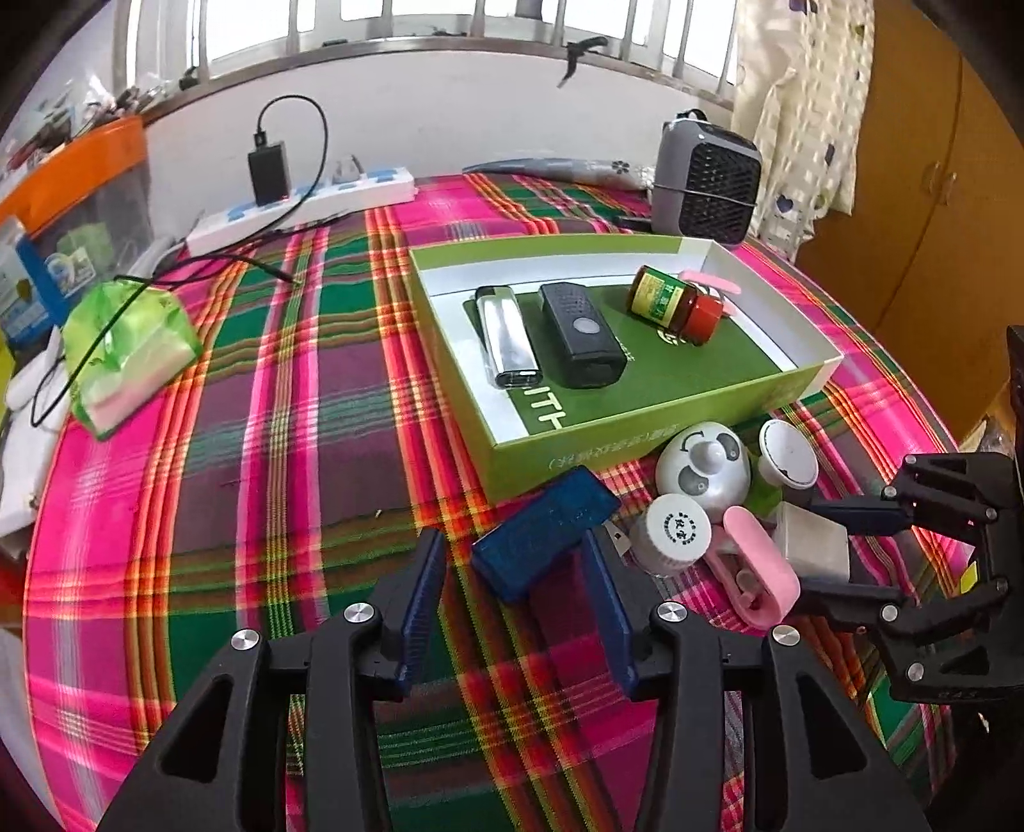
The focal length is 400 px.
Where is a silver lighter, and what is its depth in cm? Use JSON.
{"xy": [505, 338], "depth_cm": 18.8}
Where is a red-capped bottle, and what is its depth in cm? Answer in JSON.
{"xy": [678, 304], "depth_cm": 20.0}
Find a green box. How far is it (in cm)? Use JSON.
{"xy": [640, 422], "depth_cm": 13.6}
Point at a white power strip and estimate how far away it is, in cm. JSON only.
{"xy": [306, 214], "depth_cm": 31.1}
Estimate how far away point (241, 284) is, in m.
0.239
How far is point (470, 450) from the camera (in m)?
0.151
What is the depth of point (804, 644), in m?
0.058
